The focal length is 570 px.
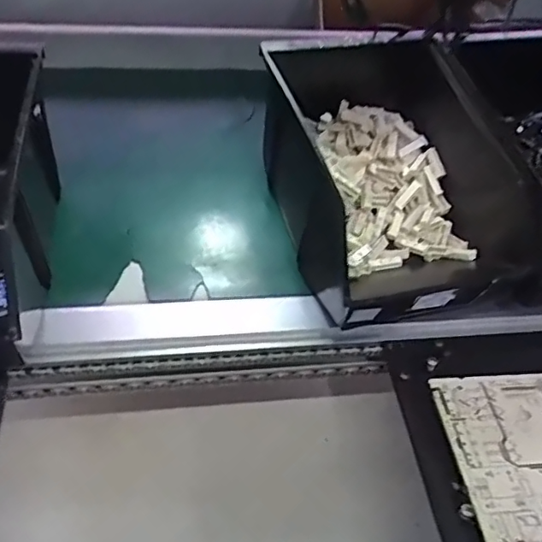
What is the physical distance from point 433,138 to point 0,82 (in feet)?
1.243

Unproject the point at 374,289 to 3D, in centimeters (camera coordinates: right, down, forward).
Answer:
(8.4, 1.5, 47.0)

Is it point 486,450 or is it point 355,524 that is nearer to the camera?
point 486,450

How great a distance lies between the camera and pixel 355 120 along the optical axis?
513 mm

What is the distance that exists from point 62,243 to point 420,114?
0.336m

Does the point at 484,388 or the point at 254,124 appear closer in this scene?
the point at 484,388

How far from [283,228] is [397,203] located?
10.4 centimetres

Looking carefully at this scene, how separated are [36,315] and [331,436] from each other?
0.263 meters

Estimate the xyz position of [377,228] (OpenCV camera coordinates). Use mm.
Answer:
(93, -37, 500)

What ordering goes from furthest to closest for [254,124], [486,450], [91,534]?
1. [254,124]
2. [91,534]
3. [486,450]

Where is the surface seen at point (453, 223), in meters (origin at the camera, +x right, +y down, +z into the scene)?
(0.159, -0.041, 0.499)

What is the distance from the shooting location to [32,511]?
1.476 ft

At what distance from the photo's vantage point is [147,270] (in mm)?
469

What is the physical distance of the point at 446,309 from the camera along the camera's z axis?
0.435 metres

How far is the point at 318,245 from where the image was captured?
16.61 inches

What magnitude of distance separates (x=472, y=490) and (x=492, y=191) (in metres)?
0.221

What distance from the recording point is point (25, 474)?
0.466 metres

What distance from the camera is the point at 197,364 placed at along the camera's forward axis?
430 mm

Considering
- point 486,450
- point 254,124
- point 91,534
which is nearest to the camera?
point 486,450

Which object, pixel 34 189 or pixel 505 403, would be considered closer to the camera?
pixel 505 403

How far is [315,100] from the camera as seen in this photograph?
495 millimetres

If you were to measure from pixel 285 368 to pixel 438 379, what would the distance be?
0.382 ft

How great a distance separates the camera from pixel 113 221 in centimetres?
48.6
